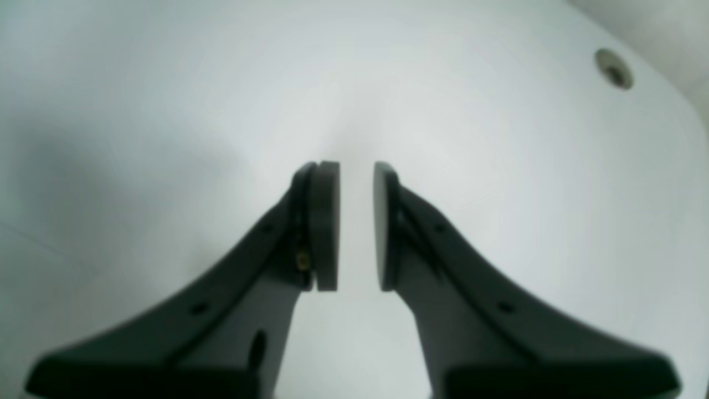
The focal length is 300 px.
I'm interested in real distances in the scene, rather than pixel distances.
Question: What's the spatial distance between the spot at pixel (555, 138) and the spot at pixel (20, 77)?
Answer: 478 mm

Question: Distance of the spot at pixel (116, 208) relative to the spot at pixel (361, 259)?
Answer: 173 mm

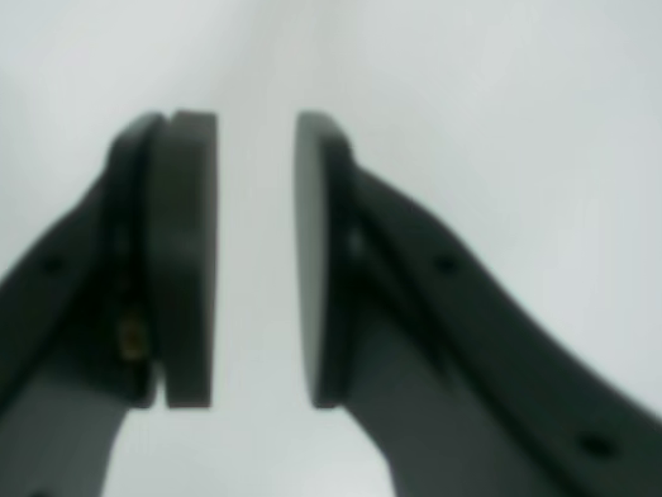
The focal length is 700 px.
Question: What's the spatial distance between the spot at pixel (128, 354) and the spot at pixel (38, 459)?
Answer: 27 mm

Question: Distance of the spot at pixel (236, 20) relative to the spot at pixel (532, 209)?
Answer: 150 mm

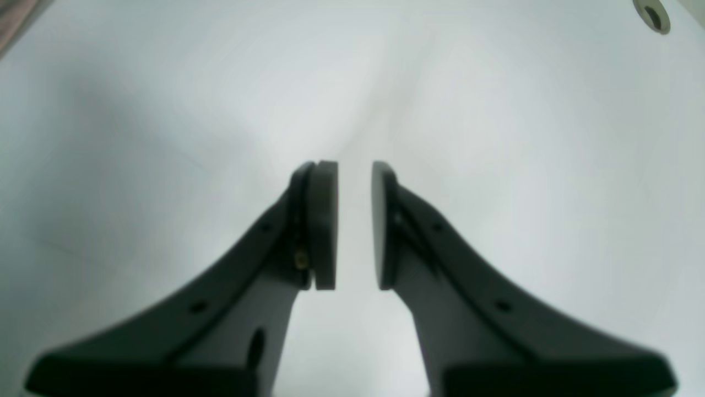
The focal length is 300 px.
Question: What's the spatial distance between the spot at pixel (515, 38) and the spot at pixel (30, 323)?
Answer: 477 mm

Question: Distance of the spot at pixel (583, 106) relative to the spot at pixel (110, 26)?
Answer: 448 mm

